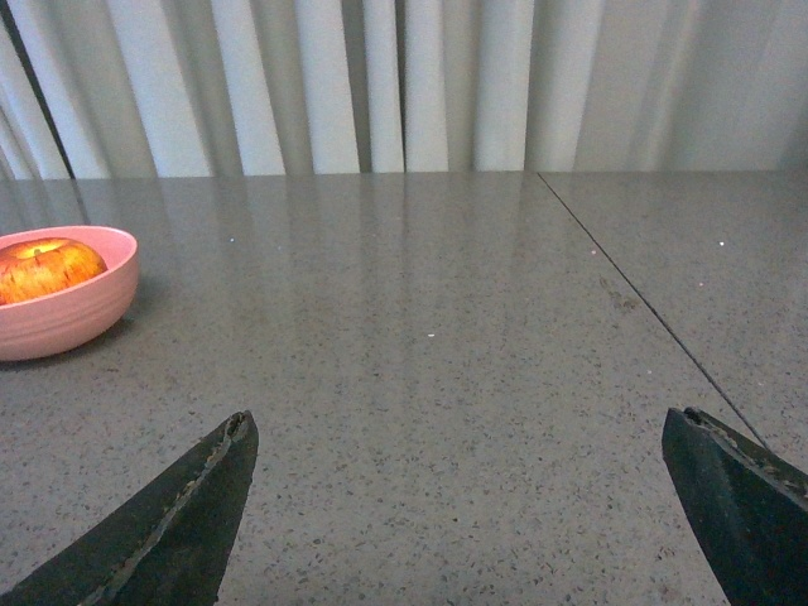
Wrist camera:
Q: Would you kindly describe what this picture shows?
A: A speckled grey surface with a pink bowl holding a red and yellow apple-like fruit at the left, pale pleated curtains behind, and two dark gripper fingers in the foreground.
Q: Work out how far the gripper fingertips are from the bowl near (63, 317).
A: 28.5 centimetres
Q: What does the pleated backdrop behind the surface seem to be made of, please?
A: Pale fabric
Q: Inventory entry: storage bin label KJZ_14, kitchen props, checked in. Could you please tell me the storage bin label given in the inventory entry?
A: KJZ_14
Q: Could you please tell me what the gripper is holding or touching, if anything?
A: The gripper isn't holding or touching anything.
